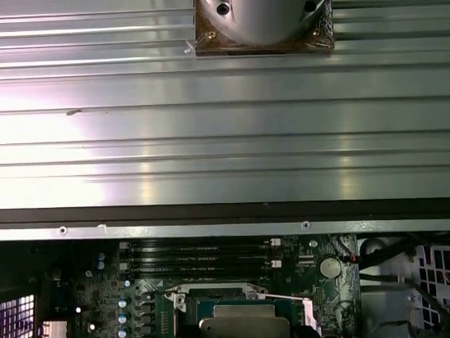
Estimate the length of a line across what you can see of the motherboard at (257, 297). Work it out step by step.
True size ≈ 28.2 cm
Edges: (75, 307), (359, 293)
Apparent size = √((359 − 75)² + (307 − 293)²) = 284 px
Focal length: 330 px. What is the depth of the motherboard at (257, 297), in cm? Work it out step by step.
Distance from the camera = focal length × true size / apparent size = 330 × 28.2 / 284 = 32.8 cm
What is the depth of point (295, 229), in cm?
18.1
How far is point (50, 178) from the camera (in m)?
0.374
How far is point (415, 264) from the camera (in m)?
0.332
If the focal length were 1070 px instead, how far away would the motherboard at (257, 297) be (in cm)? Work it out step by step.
Distance from the camera = focal length × true size / apparent size = 1070 × 28.2 / 284 = 106.2 cm
